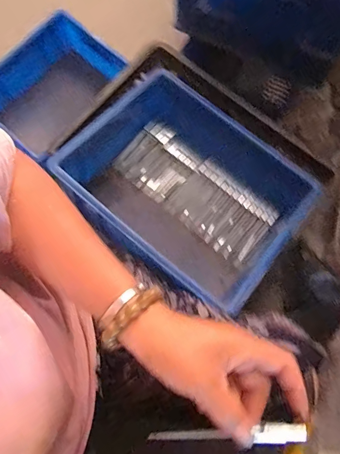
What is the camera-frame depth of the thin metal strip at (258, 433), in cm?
30.0
